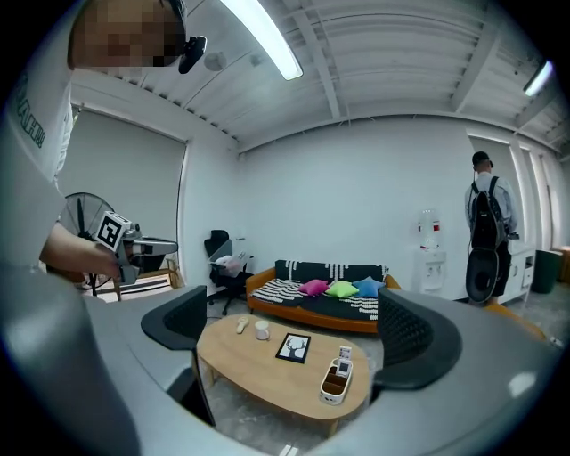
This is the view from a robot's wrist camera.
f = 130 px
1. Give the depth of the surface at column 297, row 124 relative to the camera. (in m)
1.813 meters or so.
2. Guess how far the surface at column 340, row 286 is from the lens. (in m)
That's 1.278 meters.
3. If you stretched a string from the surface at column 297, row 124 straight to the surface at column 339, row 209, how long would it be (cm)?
About 147.9 centimeters.
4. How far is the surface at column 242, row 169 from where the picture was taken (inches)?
About 98.5 inches.
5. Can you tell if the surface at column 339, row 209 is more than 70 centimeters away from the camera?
yes
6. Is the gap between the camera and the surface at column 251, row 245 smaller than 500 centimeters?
yes
